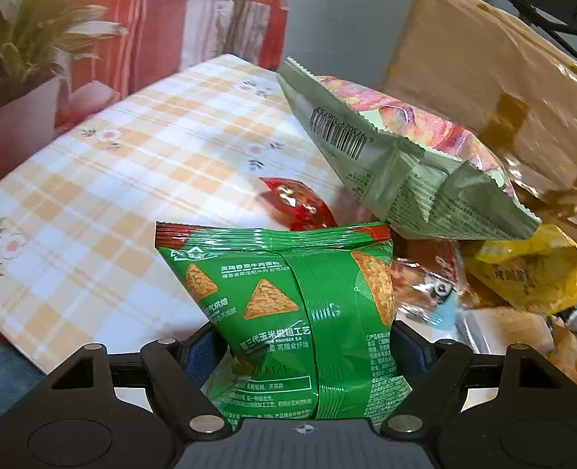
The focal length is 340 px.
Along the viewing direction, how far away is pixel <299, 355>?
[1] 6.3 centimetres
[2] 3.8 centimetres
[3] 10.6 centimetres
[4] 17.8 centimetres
[3] 10.6 centimetres
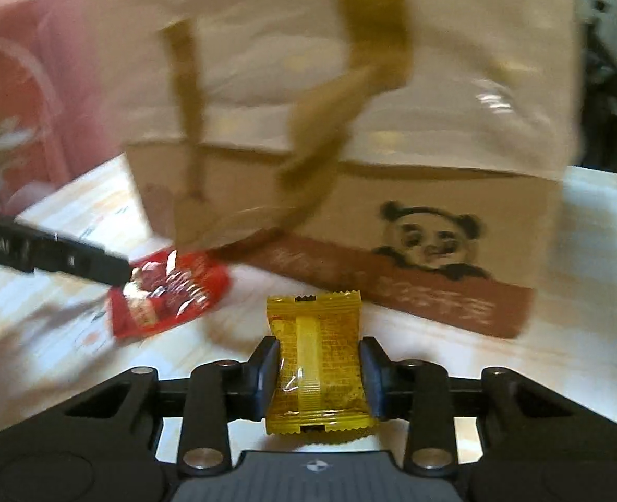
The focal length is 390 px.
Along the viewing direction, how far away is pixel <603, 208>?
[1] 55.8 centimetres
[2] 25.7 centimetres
[2] 25.7 centimetres
